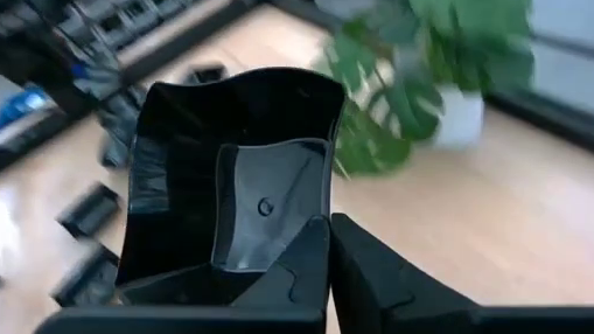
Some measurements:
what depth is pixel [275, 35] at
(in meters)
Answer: Roughly 0.572 m.
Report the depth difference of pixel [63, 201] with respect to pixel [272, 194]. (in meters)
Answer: Pixel [63, 201] sits 0.325 m further back.
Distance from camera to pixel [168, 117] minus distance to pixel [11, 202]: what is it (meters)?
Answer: Close to -0.366 m.
